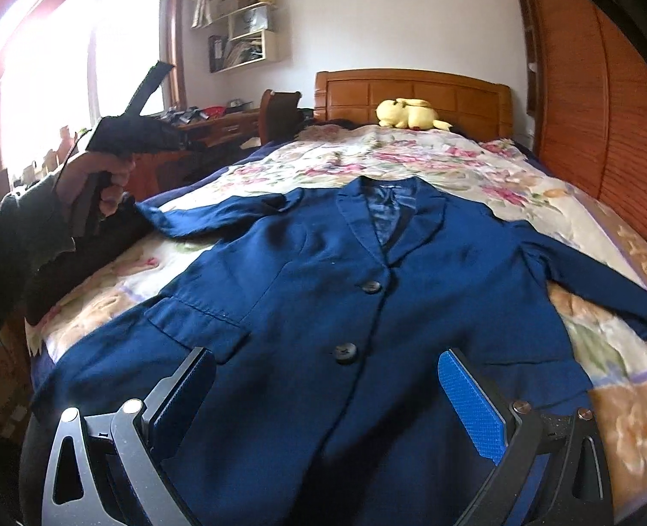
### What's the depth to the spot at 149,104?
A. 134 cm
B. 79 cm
A

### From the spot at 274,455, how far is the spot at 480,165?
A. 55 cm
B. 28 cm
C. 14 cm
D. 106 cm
D

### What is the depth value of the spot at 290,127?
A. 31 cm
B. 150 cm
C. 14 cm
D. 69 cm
B

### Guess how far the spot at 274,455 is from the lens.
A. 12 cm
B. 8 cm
A

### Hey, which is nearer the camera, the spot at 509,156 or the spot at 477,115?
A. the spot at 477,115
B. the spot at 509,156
B

